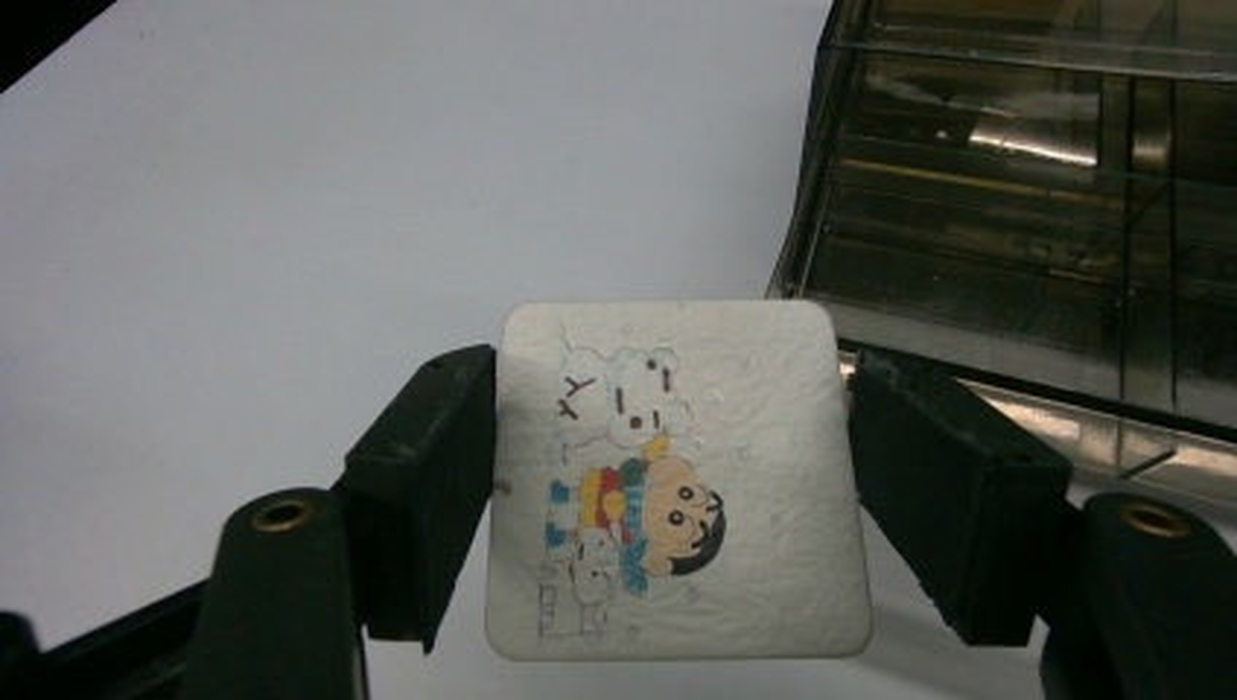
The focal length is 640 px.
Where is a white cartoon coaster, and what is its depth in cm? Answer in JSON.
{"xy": [675, 546], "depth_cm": 8.4}
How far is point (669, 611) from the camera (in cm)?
8.2
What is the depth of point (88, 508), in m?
0.232
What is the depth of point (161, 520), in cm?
22.5
